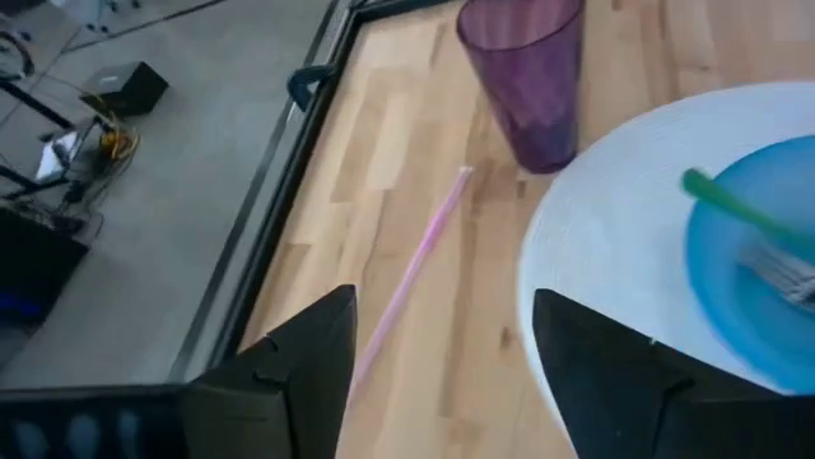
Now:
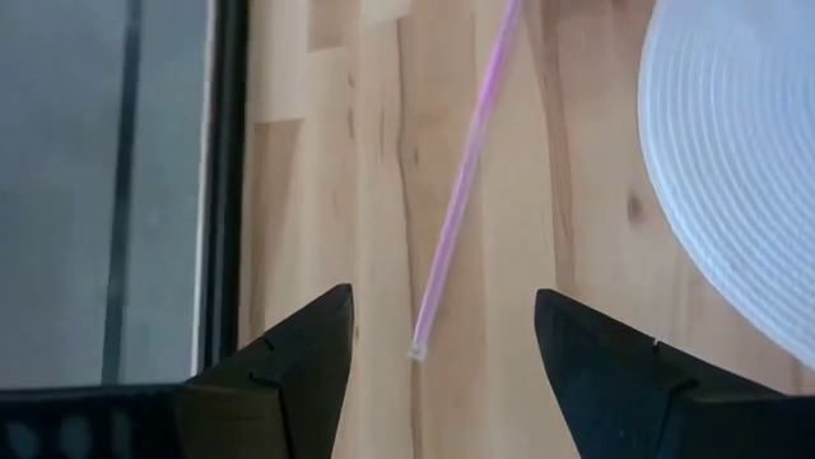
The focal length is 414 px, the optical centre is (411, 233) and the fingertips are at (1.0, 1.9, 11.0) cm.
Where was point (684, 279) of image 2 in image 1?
[526, 401]
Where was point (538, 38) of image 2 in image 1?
[467, 212]
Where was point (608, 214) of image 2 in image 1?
[488, 338]
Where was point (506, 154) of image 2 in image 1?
[429, 286]
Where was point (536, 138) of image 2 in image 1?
[451, 278]
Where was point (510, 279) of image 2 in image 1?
[414, 373]
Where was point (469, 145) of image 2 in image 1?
[407, 275]
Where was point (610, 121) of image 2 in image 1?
[502, 276]
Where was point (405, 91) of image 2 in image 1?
[378, 235]
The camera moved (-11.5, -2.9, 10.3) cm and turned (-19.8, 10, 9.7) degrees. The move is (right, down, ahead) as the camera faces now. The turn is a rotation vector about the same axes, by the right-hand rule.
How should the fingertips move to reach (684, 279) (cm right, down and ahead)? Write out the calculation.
Same point in image 1: (526, 401)
Lens distortion: small
Without the rotation = (526, 401) rotated by (19.8, -10, -9.7) degrees = (458, 234)
Parallax in x = 458 − 684 = -226 px
Pixels from centre = 458 − 411 = 47 px
Depth = (focal length × move right − pixels from centre × move ahead) ÷ parallax = (414 × (-11.5) − 47 × 10.3) ÷ (-226) = (-4761 − 484.1) ÷ (-226) = -5245.1 ÷ (-226) = 23.2 cm
Right of the camera ≈ 15.5 cm
Down from the camera ≈ 2.6 cm
Offset = (right, down, depth) − fingertips = (15.5, 2.6, 23.2) − (1.0, 1.9, 11.0) = (14.5, 0.7, 12.2) cm
Between the fingers? no
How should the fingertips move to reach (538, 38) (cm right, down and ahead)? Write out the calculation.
Same point in image 1: (467, 212)
Lens distortion: small
Without the rotation = (467, 212) rotated by (19.8, -10, -9.7) degrees = (378, 57)
Parallax in x = 378 − 538 = -160 px
Pixels from centre = 378 − 411 = -33 px
Depth = (focal length × move right − pixels from centre × move ahead) ÷ parallax = (414 × (-11.5) − (-33) × 10.3) ÷ (-160) = (-4761 − (-339.9)) ÷ (-160) = -4421.1 ÷ (-160) = 27.6 cm
Right of the camera = (x − centre x) × depth ÷ focal length = (538 − 411) × 27.6 ÷ 414 = 8.5 cm
Down from the camera = (y − centre y) × depth ÷ focal length = (38 − 233) × 27.6 ÷ 414 = -13.0 cm
Offset = (right, down, depth) − fingertips = (8.5, -13.0, 27.6) − (1.0, 1.9, 11.0) = (7.5, -14.9, 16.6) cm
Between the fingers? no
